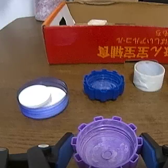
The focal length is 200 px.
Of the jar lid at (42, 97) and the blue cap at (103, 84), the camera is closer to the jar lid.
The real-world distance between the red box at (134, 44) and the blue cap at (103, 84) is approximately 0.10 m.
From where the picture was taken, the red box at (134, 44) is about 0.32 m away.
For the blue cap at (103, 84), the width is 0.05 m.
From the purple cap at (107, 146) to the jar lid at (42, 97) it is 0.12 m.
